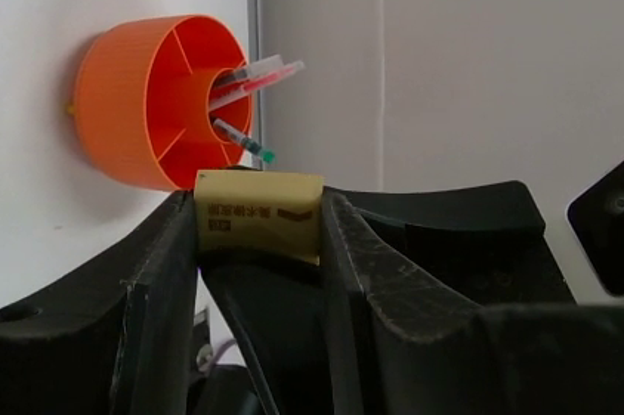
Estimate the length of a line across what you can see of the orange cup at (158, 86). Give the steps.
Real size ~ 13.3 cm
Endpoints: (155, 188), (161, 18)
Size in the image = sqrt((161 - 155)**2 + (188 - 18)**2) = 170 px
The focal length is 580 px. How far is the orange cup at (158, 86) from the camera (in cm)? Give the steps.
Distance = focal length * real size / size in the image = 580 * 13.3 / 170 = 45.4 cm
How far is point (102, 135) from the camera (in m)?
0.445
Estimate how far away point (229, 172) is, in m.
0.143
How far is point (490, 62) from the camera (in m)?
0.660
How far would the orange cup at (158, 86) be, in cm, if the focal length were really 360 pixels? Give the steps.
Distance = focal length * real size / size in the image = 360 * 13.3 / 170 = 28.2 cm
